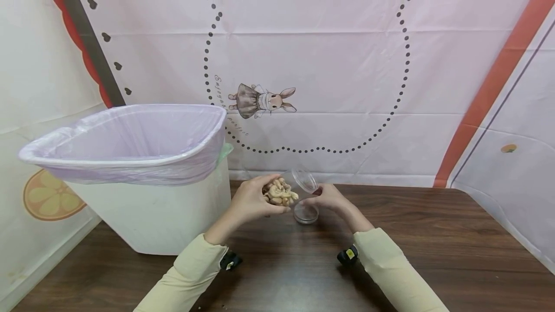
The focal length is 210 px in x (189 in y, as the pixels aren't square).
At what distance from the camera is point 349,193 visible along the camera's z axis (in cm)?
60.7

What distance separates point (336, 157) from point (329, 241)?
25.3 centimetres

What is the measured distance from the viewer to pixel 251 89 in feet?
1.68

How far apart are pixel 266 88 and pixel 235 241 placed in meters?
0.41

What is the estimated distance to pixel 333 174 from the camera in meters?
0.63

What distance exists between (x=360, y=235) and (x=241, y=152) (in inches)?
15.48

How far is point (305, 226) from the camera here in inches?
19.75

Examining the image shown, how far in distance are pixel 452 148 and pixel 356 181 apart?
0.891ft

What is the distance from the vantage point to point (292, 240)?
468 millimetres

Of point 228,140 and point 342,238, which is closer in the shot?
point 342,238

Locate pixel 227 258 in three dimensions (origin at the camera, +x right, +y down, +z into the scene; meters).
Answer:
(-0.084, 0.177, 0.317)

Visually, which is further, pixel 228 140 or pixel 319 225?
pixel 228 140

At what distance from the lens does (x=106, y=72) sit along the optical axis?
19.36 inches

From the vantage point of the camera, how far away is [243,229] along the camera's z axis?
1.605 feet

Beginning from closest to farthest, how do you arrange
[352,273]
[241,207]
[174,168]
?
[174,168] → [241,207] → [352,273]

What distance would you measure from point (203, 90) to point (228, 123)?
0.354 ft

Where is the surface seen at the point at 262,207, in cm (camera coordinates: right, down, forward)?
(-3.3, 9.7, 34.3)

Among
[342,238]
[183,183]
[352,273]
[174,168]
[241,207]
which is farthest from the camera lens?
[342,238]

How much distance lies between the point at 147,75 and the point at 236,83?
21.2cm

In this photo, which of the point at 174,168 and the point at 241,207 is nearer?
the point at 174,168

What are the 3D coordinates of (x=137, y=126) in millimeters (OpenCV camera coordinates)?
(-307, -68, 436)

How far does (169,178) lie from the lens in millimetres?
281

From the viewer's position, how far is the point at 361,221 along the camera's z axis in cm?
38.0
